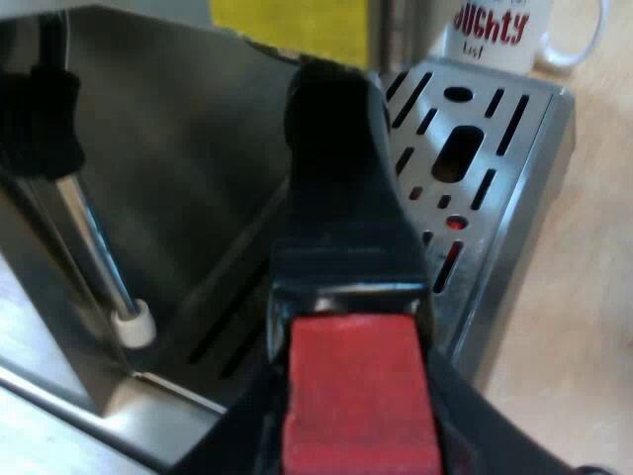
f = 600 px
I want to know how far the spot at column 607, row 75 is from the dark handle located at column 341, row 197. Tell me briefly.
Around 48.3cm.
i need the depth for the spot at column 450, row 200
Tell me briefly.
Around 32.1cm.
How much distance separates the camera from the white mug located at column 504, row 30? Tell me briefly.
About 46.0cm from the camera.
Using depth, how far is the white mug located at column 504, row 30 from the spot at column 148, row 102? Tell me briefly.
34.3cm
